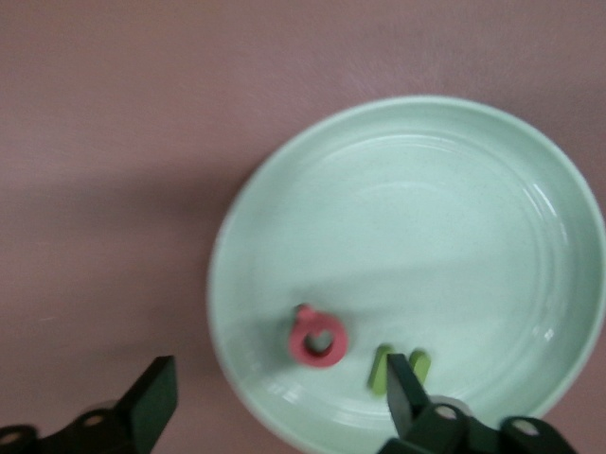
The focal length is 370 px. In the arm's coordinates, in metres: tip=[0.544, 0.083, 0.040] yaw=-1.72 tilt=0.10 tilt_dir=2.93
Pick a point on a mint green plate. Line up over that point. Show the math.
Mint green plate: pixel (428, 219)
Where the gripper would land: (285, 318)
Error right in the picture ≈ 0.078 m
Error up in the picture ≈ 0.055 m
Picture right, in the arm's axes = (cos(yaw), sin(yaw)) = (cos(-1.72), sin(-1.72)) = (-0.149, -0.989)
Picture up, in the arm's axes = (-sin(yaw), cos(yaw)) = (0.989, -0.149)
Move = error right × picture right + error up × picture up = 0.078 × (-0.149, -0.989) + 0.055 × (0.989, -0.149) = (0.043, -0.085) m
New position = tip + move = (0.544, 0.083) + (0.043, -0.085) = (0.587, -0.002) m
Length of the move = √(0.043² + (-0.085)²) = 0.095 m
Already lined up (within 0.02 m)? 0.095 ≥ 0.02, so no
